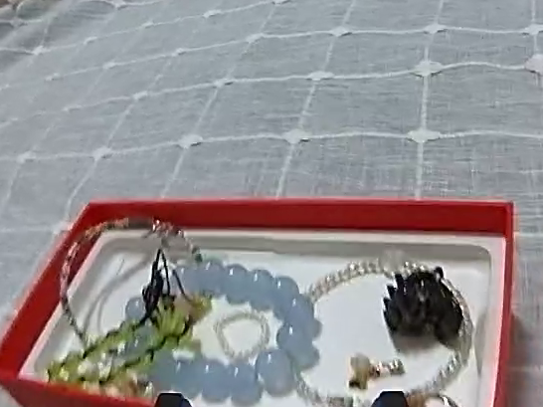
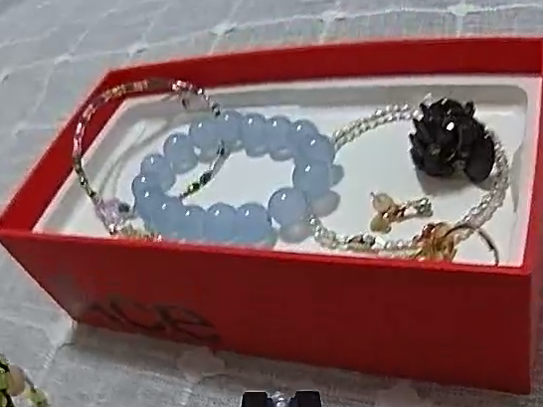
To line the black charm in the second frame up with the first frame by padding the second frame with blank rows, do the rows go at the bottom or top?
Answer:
top
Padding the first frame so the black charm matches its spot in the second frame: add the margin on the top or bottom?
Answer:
bottom
